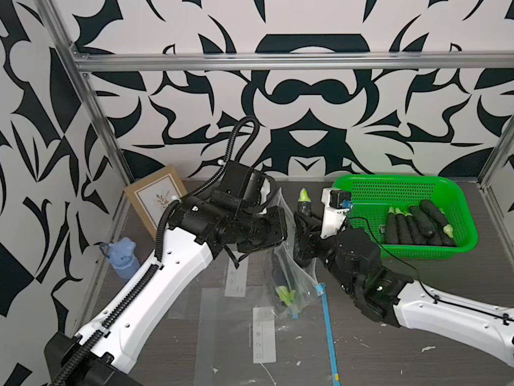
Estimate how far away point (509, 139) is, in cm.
111.8
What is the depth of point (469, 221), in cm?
101.4
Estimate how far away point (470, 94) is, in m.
1.041
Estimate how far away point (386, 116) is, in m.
1.100
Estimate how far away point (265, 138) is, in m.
1.135
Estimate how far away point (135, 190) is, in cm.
98.4
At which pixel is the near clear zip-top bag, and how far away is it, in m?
(281, 350), 0.886 m
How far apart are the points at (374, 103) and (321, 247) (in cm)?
55.7
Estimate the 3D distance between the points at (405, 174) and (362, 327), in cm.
57.4
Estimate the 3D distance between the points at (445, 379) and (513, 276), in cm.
37.4
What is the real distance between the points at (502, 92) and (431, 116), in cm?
19.0
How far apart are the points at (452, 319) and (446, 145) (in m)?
0.799
